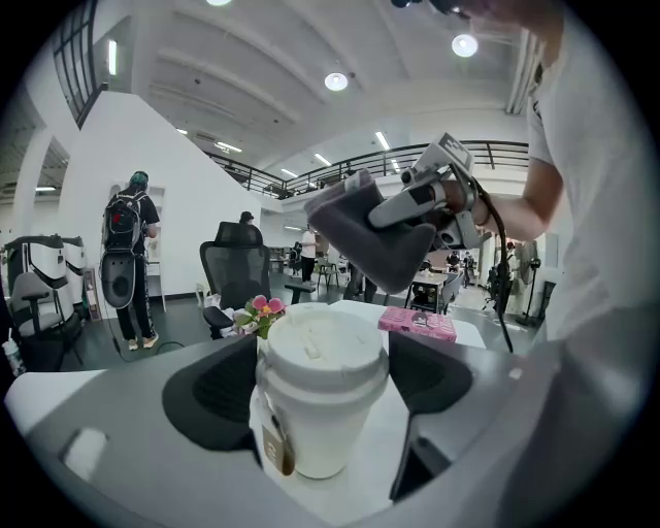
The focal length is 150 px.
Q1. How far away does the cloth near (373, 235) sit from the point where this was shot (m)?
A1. 0.152 m

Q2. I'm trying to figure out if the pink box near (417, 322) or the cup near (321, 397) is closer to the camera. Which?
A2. the cup

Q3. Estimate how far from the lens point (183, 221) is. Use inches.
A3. 80.9 in

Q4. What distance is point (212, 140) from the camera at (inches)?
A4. 188.2 in

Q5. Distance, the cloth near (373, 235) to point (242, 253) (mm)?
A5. 1080 mm

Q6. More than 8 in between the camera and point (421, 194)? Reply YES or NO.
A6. NO

